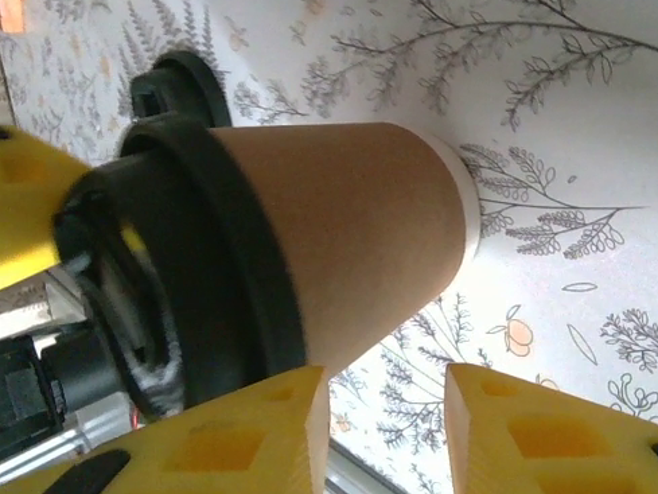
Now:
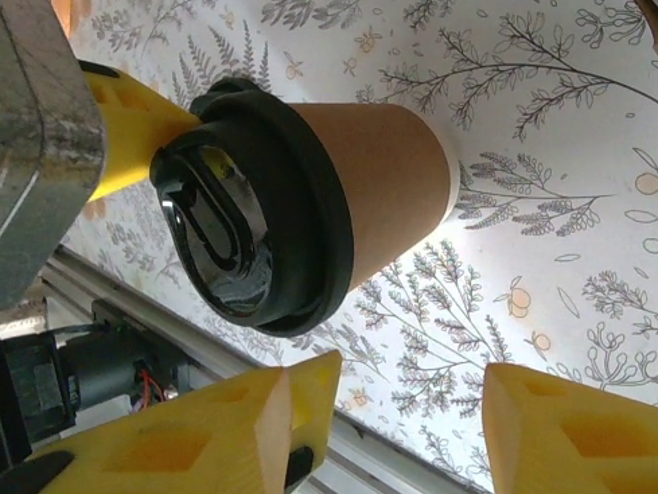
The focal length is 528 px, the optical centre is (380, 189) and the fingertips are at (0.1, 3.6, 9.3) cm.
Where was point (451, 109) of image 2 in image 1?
[421, 87]
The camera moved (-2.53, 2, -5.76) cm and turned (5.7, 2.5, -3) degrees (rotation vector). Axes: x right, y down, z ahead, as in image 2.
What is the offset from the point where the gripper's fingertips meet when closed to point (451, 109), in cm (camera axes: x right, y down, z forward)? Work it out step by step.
Match in image 1: (421, 87)
Lens distortion: small
With the camera's turn undone = (421, 87) rotated by (-5.7, -2.5, 3) degrees = (401, 142)
Parallax in x = 401 - 451 = -50 px
Pixels from centre = 401 - 380 = 21 px
Depth = (focal length · move right - pixels from centre · move ahead) / parallax = (528 · (-2.53) - 21 · (-5.76)) / (-50) = (-1335.84 - (-120.96)) / (-50) = -1214.88 / (-50) = 24.3 cm
Right of the camera = (x - centre x) · depth / focal length = (451 - 380) · 24.3 / 528 = 3.3 cm
Down from the camera = (y - centre y) · depth / focal length = (109 - 189) · 24.3 / 528 = -3.7 cm
Offset = (right, down, depth) - fingertips = (3.3, -3.7, 24.3) - (0.1, 3.6, 9.3) = (3.2, -7.3, 15.0) cm
If I closed now, would that point be between the fingertips? no
